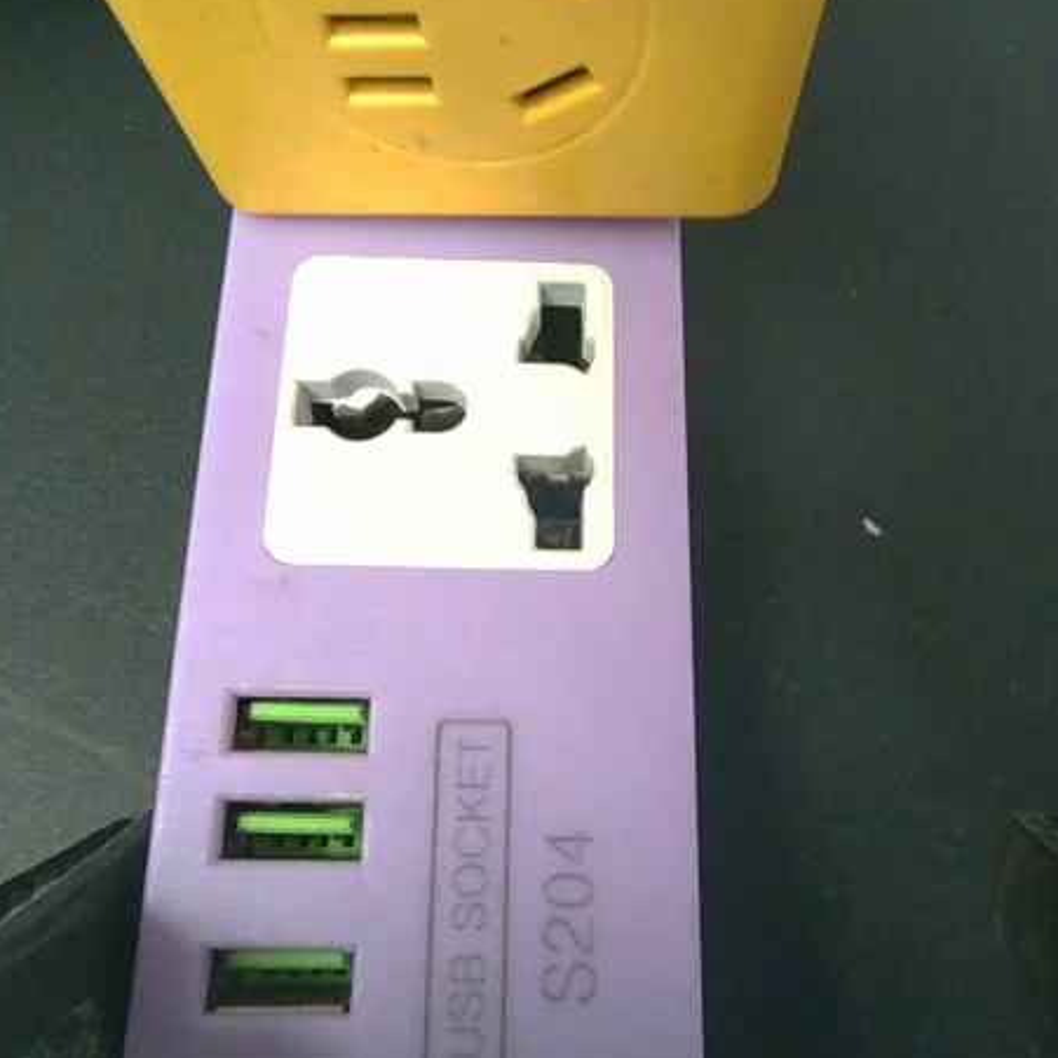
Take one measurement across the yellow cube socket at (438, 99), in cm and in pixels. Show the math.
Real size: about 5.5 cm
Opposite edges: (167, 99), (796, 99)
Size in pixels = 796 - 167 = 629 px
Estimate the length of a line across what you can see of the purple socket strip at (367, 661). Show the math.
Real size: about 4.7 cm
Opposite edges: (177, 661), (690, 661)
Size in pixels = 690 - 177 = 513 px
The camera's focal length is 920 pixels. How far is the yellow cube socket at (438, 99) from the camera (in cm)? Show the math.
Depth = focal length * real size / size in pixels = 920 * 5.5 / 629 = 8.0 cm
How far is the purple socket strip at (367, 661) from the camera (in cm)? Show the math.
Depth = focal length * real size / size in pixels = 920 * 4.7 / 513 = 8.4 cm
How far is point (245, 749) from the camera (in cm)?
8.2
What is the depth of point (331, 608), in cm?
8.5
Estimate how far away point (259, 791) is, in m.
0.080
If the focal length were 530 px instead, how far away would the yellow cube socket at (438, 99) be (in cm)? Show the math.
Depth = focal length * real size / size in pixels = 530 * 5.5 / 629 = 4.6 cm
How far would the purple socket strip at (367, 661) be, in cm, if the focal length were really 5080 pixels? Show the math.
Depth = focal length * real size / size in pixels = 5080 * 4.7 / 513 = 46.5 cm
